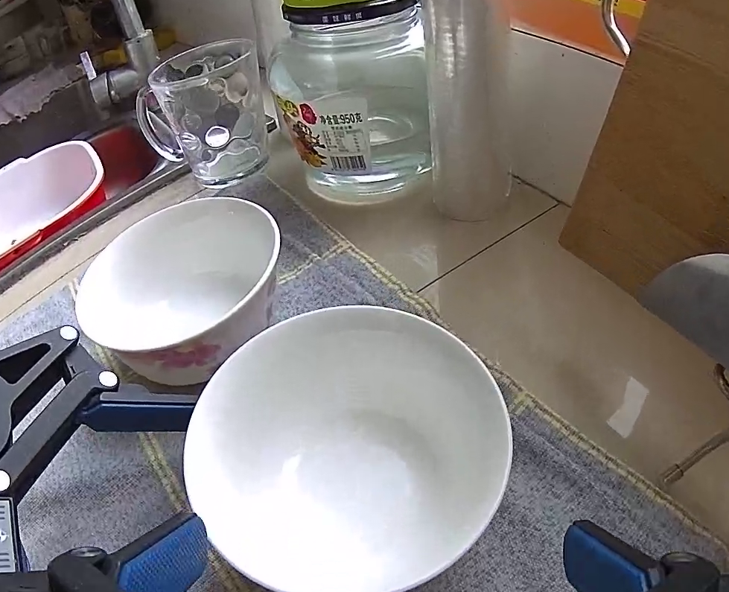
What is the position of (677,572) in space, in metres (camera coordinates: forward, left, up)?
(0.073, -0.053, -0.044)

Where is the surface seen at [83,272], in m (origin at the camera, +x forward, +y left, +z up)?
(0.359, 0.199, 0.023)

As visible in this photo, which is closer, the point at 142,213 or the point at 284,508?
the point at 284,508

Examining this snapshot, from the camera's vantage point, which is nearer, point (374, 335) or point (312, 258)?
point (374, 335)

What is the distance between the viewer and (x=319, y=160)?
34.9 cm

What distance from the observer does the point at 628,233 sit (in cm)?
20.0

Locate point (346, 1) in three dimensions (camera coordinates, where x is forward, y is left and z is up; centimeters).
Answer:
(28.0, 1.1, 16.7)

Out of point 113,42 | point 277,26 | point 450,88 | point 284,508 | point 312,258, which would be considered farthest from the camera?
point 113,42

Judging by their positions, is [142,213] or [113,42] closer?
[142,213]

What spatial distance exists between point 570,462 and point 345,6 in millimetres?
261

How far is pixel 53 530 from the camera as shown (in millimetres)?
217

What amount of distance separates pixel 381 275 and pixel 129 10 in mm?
446

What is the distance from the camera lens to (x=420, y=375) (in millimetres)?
207

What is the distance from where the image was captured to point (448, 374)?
197 millimetres

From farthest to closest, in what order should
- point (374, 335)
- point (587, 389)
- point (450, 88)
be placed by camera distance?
1. point (450, 88)
2. point (587, 389)
3. point (374, 335)

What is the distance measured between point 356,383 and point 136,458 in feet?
0.374

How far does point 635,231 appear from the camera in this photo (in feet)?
0.646

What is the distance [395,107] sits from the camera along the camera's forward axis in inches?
12.47

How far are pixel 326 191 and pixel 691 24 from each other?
0.253 meters

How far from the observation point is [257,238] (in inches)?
11.02

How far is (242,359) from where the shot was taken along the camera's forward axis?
20.3 centimetres

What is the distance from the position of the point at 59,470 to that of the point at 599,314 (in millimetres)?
288

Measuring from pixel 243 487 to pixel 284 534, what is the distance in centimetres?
2.2
